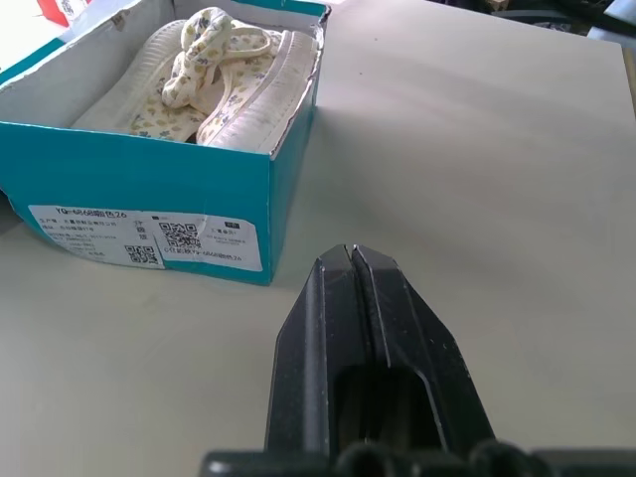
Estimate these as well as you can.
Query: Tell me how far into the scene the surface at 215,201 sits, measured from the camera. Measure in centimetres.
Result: 15.8 cm
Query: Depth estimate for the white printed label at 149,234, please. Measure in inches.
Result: 7.1 in
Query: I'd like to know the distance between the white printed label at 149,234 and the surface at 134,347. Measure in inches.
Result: 2.0 in
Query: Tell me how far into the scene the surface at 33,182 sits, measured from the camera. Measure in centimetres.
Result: 16.2 cm
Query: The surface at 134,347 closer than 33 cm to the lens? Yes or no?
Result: yes
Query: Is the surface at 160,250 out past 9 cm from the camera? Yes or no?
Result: yes
